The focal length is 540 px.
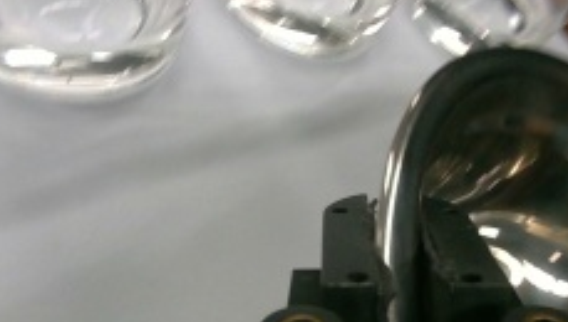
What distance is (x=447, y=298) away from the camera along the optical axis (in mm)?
71

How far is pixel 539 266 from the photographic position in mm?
151

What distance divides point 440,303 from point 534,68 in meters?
0.081

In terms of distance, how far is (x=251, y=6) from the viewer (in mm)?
188

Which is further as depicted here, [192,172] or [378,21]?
[378,21]

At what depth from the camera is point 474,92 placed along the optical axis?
4.56 inches

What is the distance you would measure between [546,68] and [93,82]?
11.9cm

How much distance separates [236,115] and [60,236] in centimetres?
6.1

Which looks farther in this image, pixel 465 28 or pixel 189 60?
pixel 465 28

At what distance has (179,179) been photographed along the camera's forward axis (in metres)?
0.150

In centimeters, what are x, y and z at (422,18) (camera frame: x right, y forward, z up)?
(5.7, 21.8, 5.8)

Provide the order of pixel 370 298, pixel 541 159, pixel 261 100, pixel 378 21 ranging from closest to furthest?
pixel 370 298, pixel 541 159, pixel 261 100, pixel 378 21

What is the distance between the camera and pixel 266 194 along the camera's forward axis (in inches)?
6.09

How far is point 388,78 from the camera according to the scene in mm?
196

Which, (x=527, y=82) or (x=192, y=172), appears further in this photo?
(x=192, y=172)

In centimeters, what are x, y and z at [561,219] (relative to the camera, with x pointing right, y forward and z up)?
(8.3, 15.1, -1.7)

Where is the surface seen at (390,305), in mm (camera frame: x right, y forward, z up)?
(17, 80, -22)

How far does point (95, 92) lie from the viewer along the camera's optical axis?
6.06 inches

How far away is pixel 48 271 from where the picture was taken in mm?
128

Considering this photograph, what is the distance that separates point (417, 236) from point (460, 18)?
5.99 inches

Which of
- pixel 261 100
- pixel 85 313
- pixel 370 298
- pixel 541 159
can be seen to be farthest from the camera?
pixel 261 100

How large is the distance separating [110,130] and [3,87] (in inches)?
1.12

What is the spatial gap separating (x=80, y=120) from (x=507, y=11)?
0.523 feet
